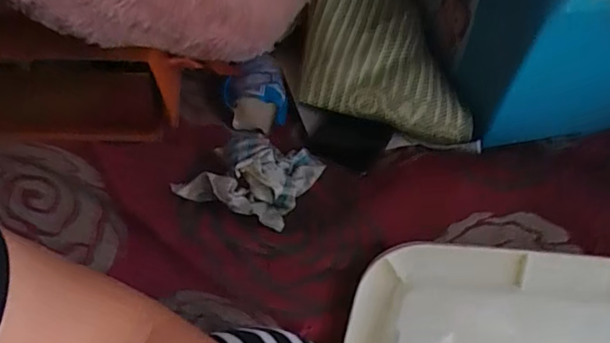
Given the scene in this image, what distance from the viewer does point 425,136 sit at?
591 millimetres

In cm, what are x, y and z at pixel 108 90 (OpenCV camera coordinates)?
(-19.5, -8.1, 51.2)

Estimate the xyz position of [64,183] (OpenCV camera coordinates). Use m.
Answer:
(-0.235, 0.011, 0.505)

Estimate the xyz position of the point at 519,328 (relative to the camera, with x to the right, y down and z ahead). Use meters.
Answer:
(0.209, 0.153, 0.503)

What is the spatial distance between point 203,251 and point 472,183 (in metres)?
0.278

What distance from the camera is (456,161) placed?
1.774ft

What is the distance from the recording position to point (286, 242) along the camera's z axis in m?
0.483

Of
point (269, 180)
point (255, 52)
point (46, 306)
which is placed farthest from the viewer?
point (255, 52)

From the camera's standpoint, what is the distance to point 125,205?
49.9cm

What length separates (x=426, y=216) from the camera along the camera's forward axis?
1.664 ft

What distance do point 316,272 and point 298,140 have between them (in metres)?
0.163

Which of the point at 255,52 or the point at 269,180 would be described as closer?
the point at 269,180

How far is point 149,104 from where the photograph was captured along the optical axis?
0.522 m

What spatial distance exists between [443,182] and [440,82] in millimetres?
192

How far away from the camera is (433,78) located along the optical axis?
2.112 feet

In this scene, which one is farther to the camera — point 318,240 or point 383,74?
point 383,74

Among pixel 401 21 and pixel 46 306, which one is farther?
pixel 401 21

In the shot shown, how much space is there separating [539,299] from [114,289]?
0.402 meters

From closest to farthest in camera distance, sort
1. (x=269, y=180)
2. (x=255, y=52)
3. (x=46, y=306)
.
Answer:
1. (x=46, y=306)
2. (x=269, y=180)
3. (x=255, y=52)

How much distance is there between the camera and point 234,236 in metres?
0.484

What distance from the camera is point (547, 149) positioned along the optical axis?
24.33 inches

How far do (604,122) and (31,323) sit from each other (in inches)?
26.41

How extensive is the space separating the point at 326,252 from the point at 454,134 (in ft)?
0.695
